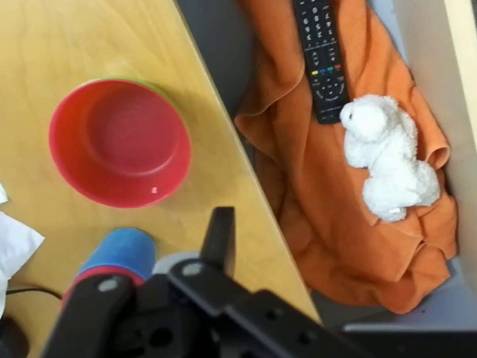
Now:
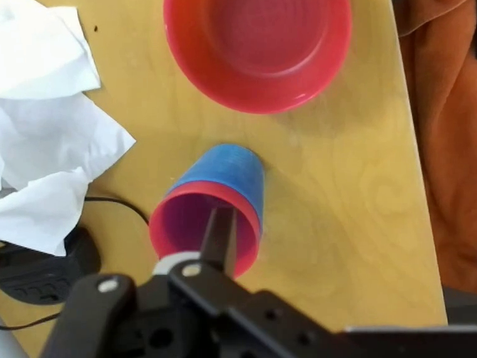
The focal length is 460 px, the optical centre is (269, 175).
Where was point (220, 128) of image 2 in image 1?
[114, 217]
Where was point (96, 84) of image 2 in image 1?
[4, 198]
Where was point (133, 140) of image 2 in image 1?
[42, 237]
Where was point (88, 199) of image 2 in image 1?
[9, 293]
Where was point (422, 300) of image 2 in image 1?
hidden
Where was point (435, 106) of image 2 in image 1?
[296, 163]
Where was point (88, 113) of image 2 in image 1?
[0, 222]
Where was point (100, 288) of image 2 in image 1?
on the gripper
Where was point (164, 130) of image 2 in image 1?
[67, 225]
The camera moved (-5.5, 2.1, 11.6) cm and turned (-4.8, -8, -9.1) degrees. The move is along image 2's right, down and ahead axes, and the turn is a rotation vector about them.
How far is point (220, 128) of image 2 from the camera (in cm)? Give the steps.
Same point in image 1: (114, 217)
Lens distortion: small
Without the rotation = (114, 217) rotated by (4.8, 8, 9.1) degrees = (181, 159)
Disparity in x = 181 - 220 = -39 px
Pixels from centre = 181 - 269 = -88 px
Depth = (focal length * move right - pixels from centre * move ahead) / disparity = (460 * (-5.5) - (-88) * 11.6) / (-39) = (-2530 - (-1020.8)) / (-39) = -1509.2 / (-39) = 38.7 cm
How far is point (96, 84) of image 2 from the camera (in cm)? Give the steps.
Same point in image 1: (4, 198)
Lens distortion: small
Without the rotation = (4, 198) rotated by (4.8, 8, 9.1) degrees = (86, 125)
Disparity in y = 125 - 84 = 41 px
Pixels from centre = 125 - 175 = -50 px
Depth = (focal length * move down - pixels from centre * move ahead) / disparity = (460 * 2.1 - (-50) * 11.6) / 41 = (966 - (-580)) / 41 = 1546 / 41 = 37.7 cm
